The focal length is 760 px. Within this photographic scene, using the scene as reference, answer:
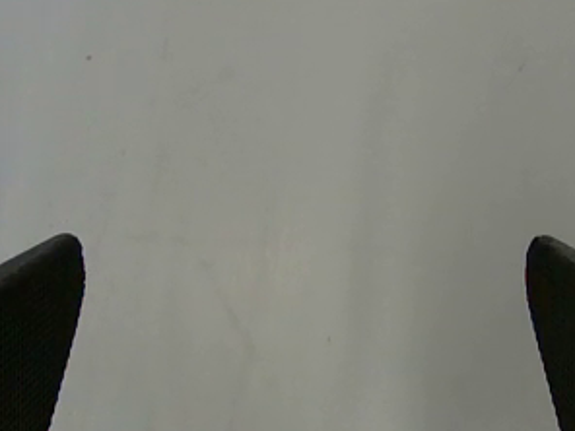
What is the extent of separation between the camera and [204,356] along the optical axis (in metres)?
0.513

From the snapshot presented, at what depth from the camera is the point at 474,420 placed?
41.7cm

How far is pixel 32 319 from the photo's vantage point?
126 millimetres

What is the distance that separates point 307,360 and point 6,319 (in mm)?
370

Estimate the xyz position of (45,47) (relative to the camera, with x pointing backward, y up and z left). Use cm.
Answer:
(-69.3, 15.4, 22.2)

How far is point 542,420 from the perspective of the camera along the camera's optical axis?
400 mm

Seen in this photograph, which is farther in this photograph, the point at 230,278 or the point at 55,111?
the point at 55,111

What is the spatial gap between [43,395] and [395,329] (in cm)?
33.9

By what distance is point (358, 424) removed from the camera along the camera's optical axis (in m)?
0.448

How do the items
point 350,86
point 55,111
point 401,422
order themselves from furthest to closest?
point 55,111 > point 350,86 > point 401,422

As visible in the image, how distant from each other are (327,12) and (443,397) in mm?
281

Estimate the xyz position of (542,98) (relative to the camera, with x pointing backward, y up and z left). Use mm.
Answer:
(-448, 71, -153)

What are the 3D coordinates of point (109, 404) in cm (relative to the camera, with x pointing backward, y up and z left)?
(-54.0, -13.1, 12.3)

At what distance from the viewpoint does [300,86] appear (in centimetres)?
53.9

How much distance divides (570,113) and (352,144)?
0.459ft

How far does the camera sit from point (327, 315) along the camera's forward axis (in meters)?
0.478

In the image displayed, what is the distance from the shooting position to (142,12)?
642 mm

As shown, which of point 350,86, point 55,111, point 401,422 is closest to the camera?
point 401,422

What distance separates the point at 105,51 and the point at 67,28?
6.3 centimetres

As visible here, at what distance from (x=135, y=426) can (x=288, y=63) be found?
274 mm

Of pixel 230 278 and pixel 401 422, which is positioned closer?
pixel 401 422

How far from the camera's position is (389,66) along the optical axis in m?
0.506
